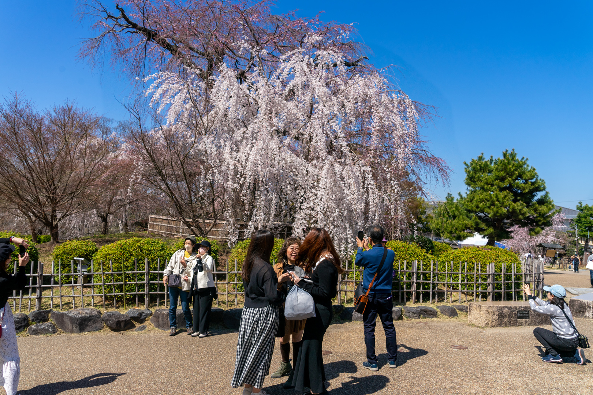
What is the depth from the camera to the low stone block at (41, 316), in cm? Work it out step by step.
Edge pixels: (27, 315), (53, 310)
Actual size across the view ≈ 41.4 cm
Size in the image = √((53 − 27)² + (315 − 310)²) = 26 px
Focal length ≈ 370 px
Distance from the camera = focal length × actual size ÷ size in the image = 370 × 41.4 ÷ 26 = 589.2 cm
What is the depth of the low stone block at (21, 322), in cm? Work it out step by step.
Edge pixels: (19, 312), (19, 332)
Actual size across the view ≈ 30.2 cm
Size in the image = 332 − 312 = 20 px
Distance from the camera = focal length × actual size ÷ size in the image = 370 × 30.2 ÷ 20 = 558.7 cm
